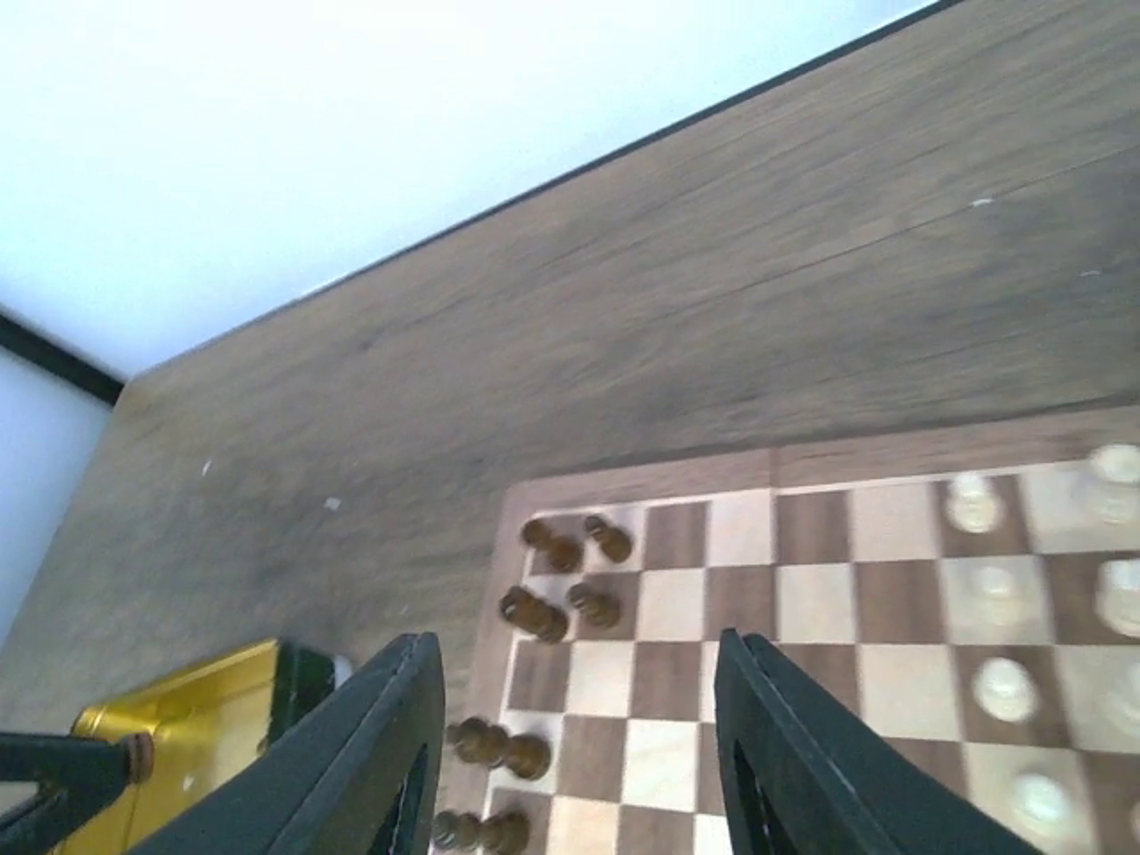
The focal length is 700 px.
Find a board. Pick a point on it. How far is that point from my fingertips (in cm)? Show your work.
Where the fingertips would meet: at (578, 678), depth ≈ 9.5 cm
Board: at (816, 547), depth ≈ 27.3 cm
Ahead = object depth - fingertip depth = 27.3 - 9.5 = 17.8 cm
Right of the fingertips ≈ 9.7 cm
Down from the fingertips ≈ 1.3 cm
Total distance = √(ahead² + right² + down²) = √(17.8² + 9.7² + 1.3²) = 20.3 cm
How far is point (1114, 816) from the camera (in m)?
0.194
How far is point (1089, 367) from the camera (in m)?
0.281
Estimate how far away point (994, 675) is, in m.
0.219
